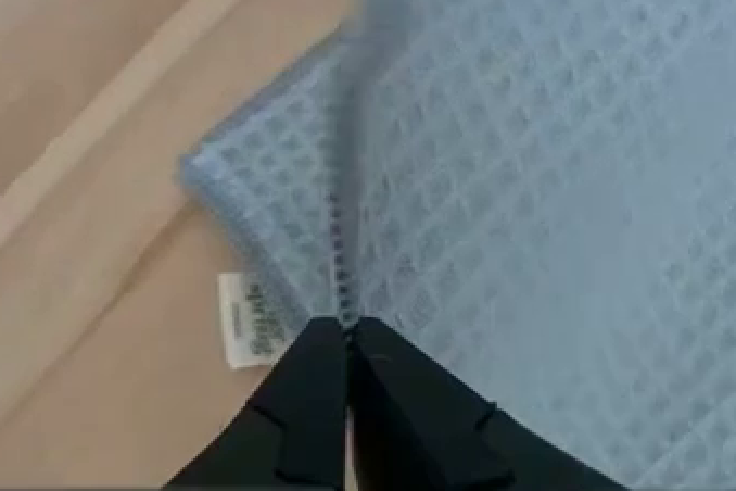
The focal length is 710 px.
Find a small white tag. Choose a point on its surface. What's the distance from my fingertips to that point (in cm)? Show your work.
Where the fingertips would meet: at (343, 362), depth: about 11.0 cm
Small white tag: at (246, 318), depth: about 18.1 cm
Ahead = object depth - fingertip depth = 18.1 - 11.0 = 7.1 cm
Right of the fingertips: about -1.8 cm
Down from the fingertips: about 0.1 cm
Straight-line distance = sqrt(ahead^2 + right^2 + down^2) = sqrt(7.1^2 + (-1.8)^2 + 0.1^2) = 7.3 cm
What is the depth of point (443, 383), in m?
0.08
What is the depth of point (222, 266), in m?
0.18
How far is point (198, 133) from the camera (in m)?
0.19
